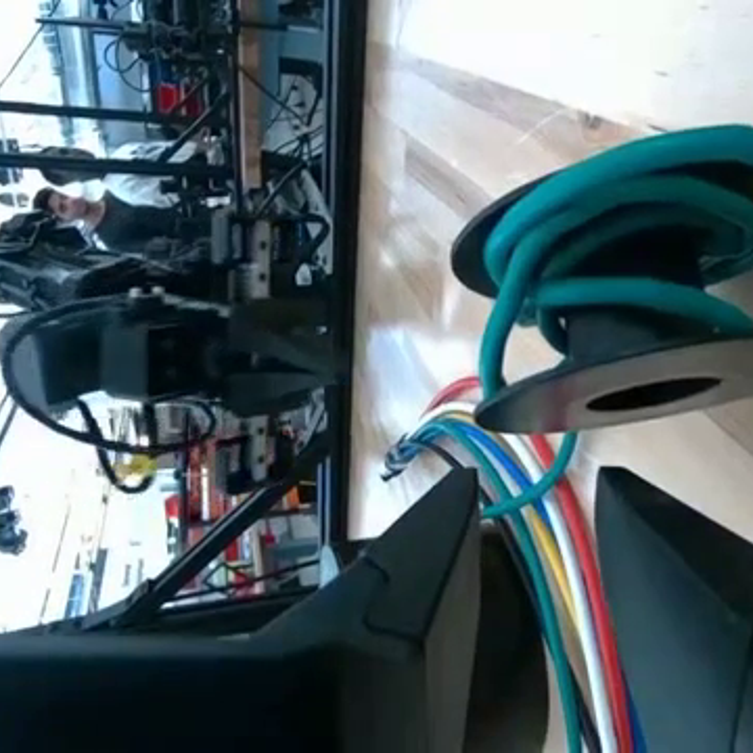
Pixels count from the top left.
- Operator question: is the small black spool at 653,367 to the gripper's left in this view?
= no
